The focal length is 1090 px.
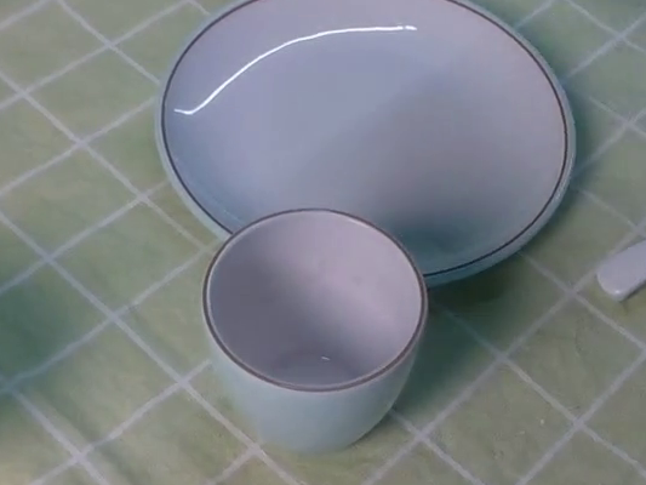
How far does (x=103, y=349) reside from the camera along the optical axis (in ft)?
1.392

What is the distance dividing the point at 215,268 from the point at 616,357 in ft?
0.571

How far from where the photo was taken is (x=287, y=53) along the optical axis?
0.514 metres

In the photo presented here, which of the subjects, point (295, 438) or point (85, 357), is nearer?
point (295, 438)

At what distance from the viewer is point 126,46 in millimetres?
523

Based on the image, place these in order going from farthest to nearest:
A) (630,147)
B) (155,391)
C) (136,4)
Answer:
1. (136,4)
2. (630,147)
3. (155,391)

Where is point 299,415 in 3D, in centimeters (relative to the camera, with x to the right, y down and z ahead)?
(-0.7, 5.6, 35.2)

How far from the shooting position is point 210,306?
350 millimetres

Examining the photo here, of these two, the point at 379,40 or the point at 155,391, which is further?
the point at 379,40

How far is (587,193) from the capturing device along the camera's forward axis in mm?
483

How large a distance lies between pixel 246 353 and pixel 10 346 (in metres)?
0.098

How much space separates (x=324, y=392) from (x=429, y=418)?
8.8cm

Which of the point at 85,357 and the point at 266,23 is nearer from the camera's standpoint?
the point at 85,357

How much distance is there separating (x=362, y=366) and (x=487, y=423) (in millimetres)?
52

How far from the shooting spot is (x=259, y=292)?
0.382 meters

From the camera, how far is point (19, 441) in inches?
15.68

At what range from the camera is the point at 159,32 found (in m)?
0.530

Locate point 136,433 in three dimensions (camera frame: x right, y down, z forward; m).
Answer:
(-0.068, 0.070, 0.404)

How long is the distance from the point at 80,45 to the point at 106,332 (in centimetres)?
15.8

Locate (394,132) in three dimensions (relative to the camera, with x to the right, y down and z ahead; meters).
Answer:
(0.032, -0.049, 0.492)

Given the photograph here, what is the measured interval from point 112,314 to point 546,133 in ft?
0.663

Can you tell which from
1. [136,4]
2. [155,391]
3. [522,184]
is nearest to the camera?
[155,391]

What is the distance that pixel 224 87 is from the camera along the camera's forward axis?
1.626 feet
